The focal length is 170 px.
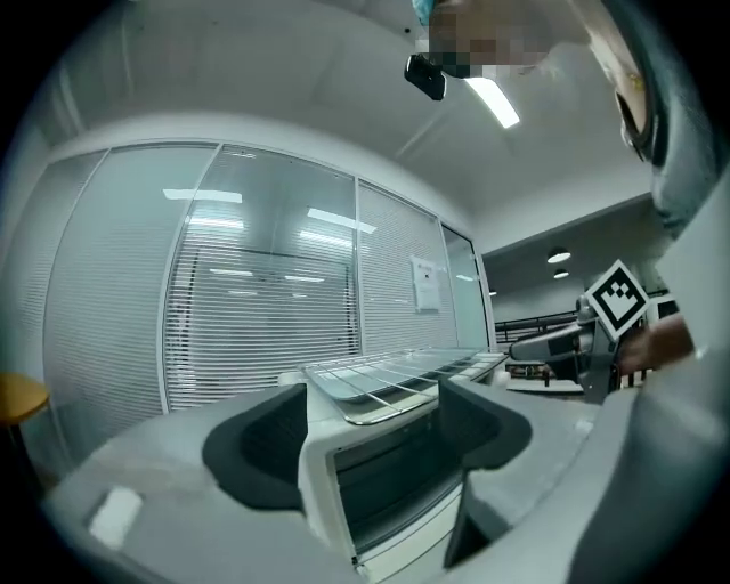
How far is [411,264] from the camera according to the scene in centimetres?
142.1

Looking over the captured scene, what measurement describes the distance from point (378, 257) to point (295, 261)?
23.11 inches

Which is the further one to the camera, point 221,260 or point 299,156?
point 299,156

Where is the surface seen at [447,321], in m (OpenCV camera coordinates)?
(0.737, 0.245, 1.525)

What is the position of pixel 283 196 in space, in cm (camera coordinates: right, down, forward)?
(-56.1, -64.5, 96.5)

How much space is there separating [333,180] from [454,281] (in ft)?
5.094

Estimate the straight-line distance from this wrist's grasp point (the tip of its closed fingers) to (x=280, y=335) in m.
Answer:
0.855

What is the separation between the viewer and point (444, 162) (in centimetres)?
213.6

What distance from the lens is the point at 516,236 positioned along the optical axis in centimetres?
183.6

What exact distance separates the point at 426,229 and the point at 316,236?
1.164 m

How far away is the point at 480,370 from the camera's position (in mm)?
249

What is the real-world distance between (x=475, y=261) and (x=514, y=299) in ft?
6.951

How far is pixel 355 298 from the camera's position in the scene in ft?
3.543

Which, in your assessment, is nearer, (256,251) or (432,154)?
(256,251)

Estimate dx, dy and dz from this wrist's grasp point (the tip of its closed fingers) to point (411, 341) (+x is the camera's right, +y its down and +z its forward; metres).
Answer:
(0.304, 0.294, 1.128)

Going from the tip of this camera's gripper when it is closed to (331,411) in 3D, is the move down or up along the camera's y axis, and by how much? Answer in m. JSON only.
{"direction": "down", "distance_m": 0.068}

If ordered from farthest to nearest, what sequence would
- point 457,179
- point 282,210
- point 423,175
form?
point 457,179 → point 423,175 → point 282,210

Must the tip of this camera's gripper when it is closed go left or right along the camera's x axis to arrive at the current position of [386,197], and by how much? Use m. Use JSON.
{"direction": "right", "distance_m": 0.148}

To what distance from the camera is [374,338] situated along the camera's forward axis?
1.085 meters

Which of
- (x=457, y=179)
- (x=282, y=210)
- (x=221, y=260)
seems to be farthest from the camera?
(x=457, y=179)

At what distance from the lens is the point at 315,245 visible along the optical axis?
1.014m

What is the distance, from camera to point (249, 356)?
27.97 inches

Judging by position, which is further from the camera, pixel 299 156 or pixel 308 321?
pixel 299 156

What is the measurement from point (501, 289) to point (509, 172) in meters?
2.558

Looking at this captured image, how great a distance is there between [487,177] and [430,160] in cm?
110.2

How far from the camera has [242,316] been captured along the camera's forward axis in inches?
28.89

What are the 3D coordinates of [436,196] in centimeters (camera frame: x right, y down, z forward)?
(88.6, -130.7, 200.9)
